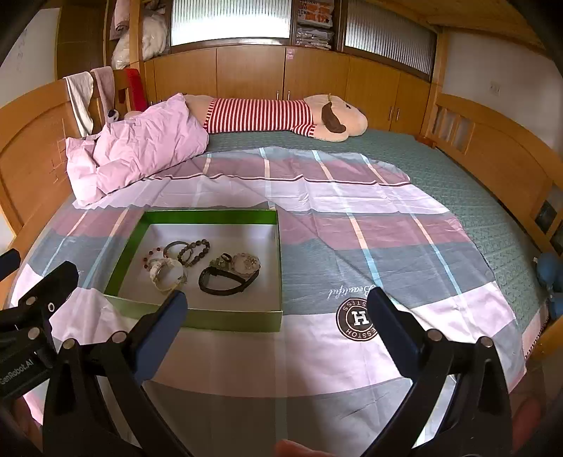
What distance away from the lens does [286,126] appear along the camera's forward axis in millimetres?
969

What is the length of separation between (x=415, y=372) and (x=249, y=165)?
2.298 ft

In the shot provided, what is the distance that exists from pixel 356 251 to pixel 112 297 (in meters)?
0.450

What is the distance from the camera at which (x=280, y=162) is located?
2.321 ft

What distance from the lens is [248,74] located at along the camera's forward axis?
97.7cm

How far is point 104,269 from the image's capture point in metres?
0.345

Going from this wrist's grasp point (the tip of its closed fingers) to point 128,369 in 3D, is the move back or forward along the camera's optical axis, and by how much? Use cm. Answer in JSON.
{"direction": "back", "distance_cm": 8.2}

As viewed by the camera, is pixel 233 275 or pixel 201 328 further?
pixel 233 275

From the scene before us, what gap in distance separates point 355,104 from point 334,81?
8.17 inches

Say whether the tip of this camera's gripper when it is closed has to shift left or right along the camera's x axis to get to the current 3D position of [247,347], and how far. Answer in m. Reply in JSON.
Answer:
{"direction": "left", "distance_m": 0.046}

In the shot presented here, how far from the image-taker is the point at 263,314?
0.253 m

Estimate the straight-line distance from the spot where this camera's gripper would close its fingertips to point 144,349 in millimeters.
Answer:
86

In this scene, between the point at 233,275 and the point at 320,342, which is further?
the point at 233,275

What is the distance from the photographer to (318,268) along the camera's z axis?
391 mm

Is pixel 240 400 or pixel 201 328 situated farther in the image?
pixel 201 328

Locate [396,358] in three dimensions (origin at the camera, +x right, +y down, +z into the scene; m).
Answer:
(0.050, 0.055, 0.070)

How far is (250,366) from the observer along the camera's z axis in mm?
256

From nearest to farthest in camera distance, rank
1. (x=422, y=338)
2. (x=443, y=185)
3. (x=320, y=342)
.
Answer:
(x=422, y=338), (x=320, y=342), (x=443, y=185)

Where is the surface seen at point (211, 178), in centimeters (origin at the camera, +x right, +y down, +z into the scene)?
(-19.9, -15.1, 61.3)

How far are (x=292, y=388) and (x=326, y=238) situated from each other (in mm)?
303

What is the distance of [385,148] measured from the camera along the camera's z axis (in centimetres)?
95.0

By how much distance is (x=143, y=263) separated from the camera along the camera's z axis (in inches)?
14.51

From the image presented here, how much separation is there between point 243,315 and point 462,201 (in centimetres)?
90.1

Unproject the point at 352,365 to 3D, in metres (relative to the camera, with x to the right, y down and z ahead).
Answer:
(0.108, 0.199, 0.256)

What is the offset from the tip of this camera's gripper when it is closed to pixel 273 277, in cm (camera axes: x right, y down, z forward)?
(-1.0, 4.7, 24.1)

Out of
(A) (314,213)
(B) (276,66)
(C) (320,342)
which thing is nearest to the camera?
(C) (320,342)

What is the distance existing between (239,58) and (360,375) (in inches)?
53.71
